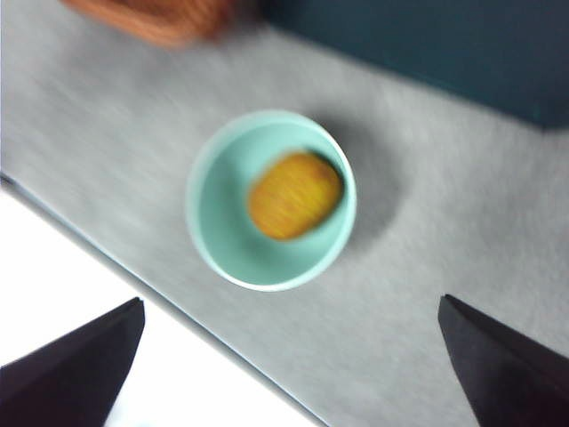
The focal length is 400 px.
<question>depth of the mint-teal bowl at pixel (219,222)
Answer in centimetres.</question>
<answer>30.5 cm</answer>
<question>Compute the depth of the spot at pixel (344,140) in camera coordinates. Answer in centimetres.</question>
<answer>31.0 cm</answer>
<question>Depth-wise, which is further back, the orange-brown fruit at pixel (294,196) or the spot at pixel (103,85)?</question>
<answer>the spot at pixel (103,85)</answer>
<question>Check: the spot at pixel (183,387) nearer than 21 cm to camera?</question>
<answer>no</answer>
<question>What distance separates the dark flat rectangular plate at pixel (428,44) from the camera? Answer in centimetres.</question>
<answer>29.1 cm</answer>
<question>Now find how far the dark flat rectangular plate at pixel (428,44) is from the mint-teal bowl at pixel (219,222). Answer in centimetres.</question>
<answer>20.1 cm</answer>
